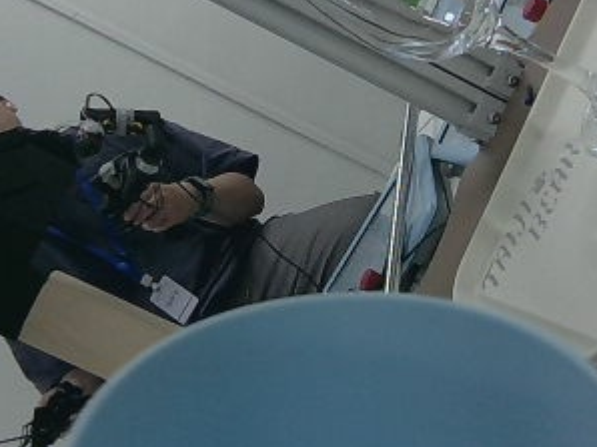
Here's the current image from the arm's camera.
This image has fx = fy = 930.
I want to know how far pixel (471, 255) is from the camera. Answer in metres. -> 0.628
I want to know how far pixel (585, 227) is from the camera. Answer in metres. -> 0.513
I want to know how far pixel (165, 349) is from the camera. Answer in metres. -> 0.210
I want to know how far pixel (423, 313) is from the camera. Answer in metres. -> 0.216
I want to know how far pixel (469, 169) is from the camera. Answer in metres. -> 0.731
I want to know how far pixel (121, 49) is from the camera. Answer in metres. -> 2.541
